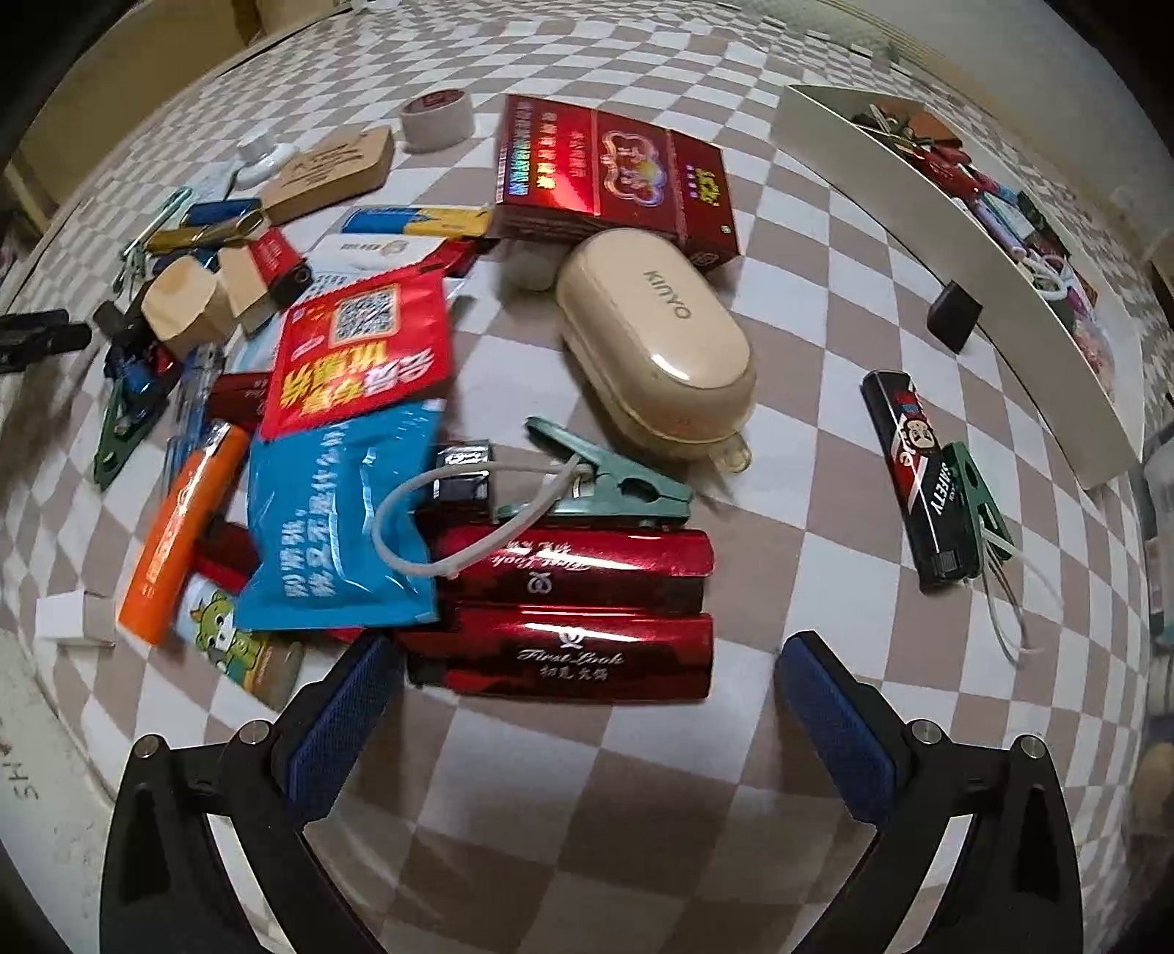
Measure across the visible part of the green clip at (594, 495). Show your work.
Actual span ≈ 2.1 cm
Edges: (582, 522), (614, 453)
Span in the image = sqrt((614 - 582)^2 + (522 - 453)^2) = 76 px
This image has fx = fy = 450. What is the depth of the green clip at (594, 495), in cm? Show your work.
Depth = focal length * actual span / span in the image = 450 * 2.1 / 76 = 12.4 cm
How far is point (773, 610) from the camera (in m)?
0.119
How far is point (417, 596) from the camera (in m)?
0.099
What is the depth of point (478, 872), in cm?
9.1
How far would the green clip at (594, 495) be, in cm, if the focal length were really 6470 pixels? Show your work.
Depth = focal length * actual span / span in the image = 6470 * 2.1 / 76 = 178.8 cm
